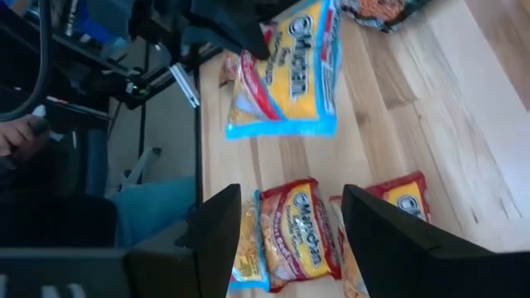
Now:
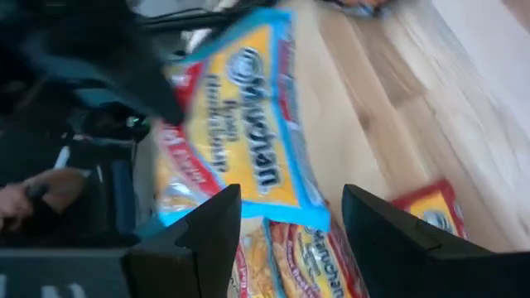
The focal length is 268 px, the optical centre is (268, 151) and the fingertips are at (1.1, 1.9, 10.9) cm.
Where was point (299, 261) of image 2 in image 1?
[284, 231]
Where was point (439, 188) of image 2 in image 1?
[414, 180]
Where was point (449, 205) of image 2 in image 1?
[421, 194]
